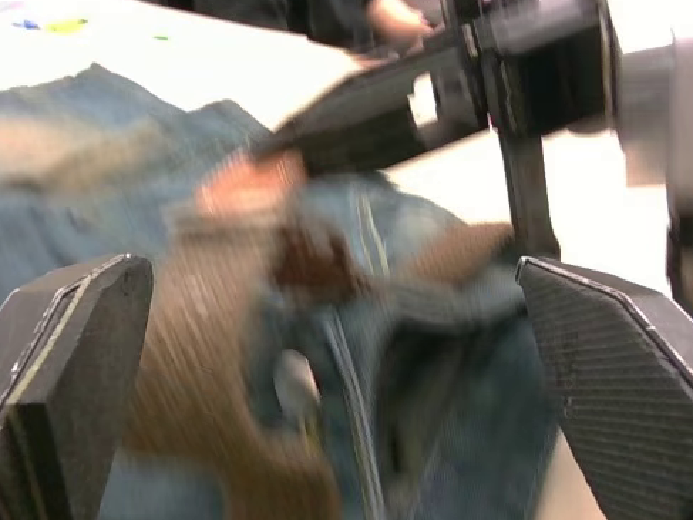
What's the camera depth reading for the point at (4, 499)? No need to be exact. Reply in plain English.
6 cm from the camera.

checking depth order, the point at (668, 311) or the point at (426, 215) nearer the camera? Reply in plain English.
Pretty sure it's the point at (668, 311).

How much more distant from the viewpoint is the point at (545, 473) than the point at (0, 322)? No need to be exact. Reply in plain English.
15 cm, approximately.

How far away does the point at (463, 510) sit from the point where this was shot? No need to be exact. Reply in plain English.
It's roughly 19 cm from the lens.

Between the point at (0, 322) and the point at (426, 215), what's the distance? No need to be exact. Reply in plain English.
Somewhere around 29 cm.

